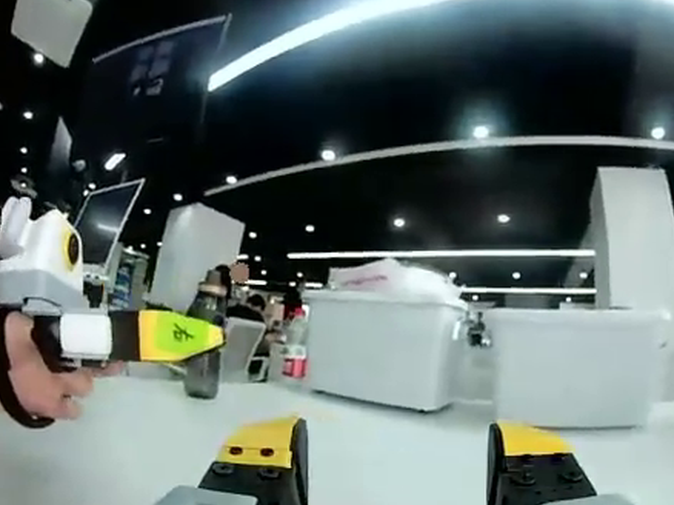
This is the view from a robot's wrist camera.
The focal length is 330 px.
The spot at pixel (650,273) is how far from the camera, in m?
1.74 m
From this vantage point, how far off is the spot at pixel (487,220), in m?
4.32 m
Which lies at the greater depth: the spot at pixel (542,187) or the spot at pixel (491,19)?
The spot at pixel (542,187)
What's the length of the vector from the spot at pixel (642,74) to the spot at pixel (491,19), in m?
1.31 m
